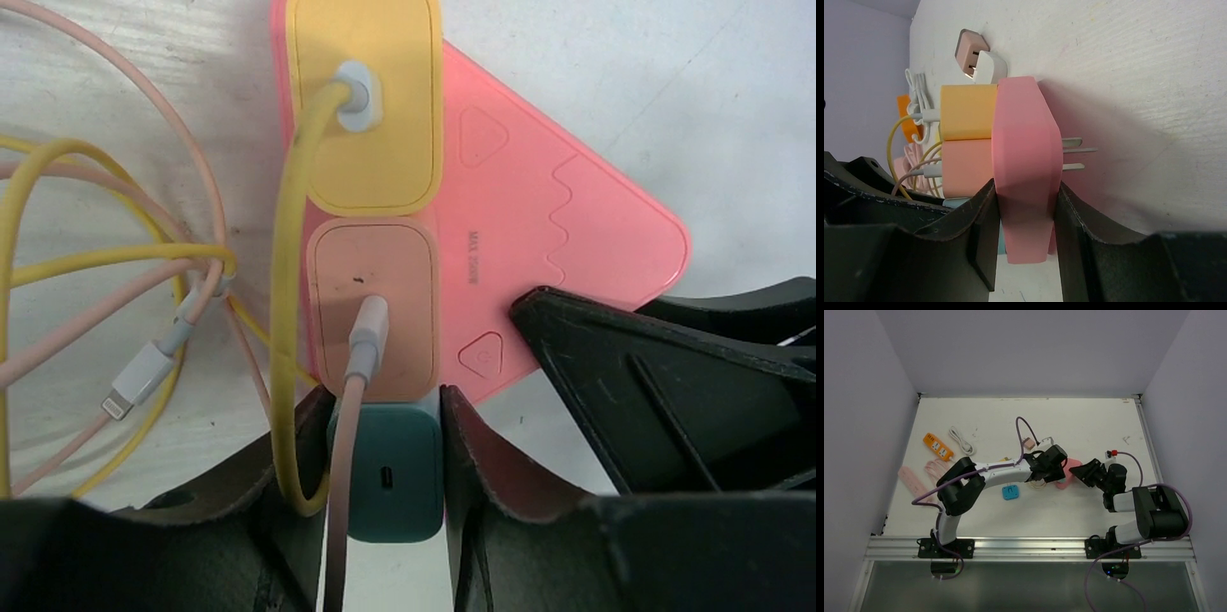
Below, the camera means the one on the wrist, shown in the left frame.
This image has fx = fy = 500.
depth of the pink triangular socket block seen at column 561, row 218
Give it in centimeters. Number only. -> 13.5
Is distance camera to the peach plug seen at column 378, row 299 smaller than 13 centimetres? Answer yes or no. -> Yes.
Say which is more distant from the camera: the teal plug seen at column 387, row 478 or the yellow plug seen at column 380, row 166. -> teal plug
